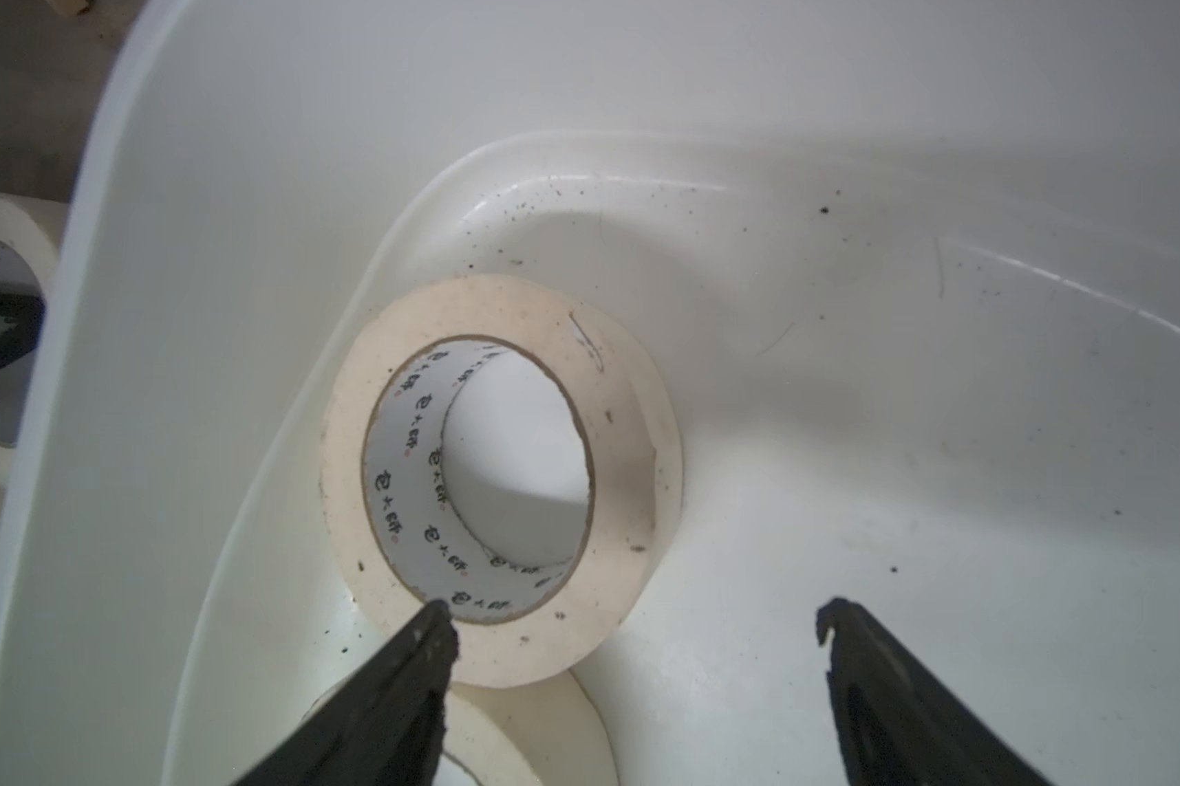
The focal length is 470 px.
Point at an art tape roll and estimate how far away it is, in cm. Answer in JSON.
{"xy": [533, 615], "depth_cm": 13.2}
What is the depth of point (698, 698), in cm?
16.1
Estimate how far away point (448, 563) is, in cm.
16.4
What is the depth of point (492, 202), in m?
0.177
